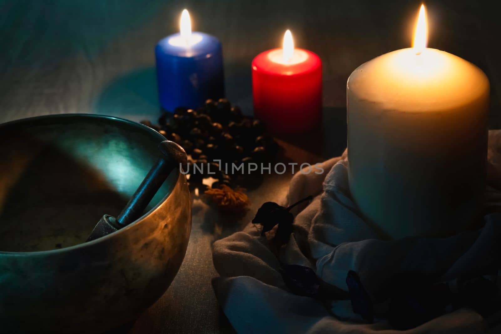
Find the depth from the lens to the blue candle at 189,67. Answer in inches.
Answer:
26.2 inches
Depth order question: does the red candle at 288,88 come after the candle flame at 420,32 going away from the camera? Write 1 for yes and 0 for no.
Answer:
1
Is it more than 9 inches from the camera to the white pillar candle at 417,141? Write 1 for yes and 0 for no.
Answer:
1
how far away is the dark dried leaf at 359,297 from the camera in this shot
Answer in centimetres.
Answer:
41.2 centimetres
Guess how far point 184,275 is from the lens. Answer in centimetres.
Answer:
48.1 centimetres
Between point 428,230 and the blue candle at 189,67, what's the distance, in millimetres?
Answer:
285 millimetres
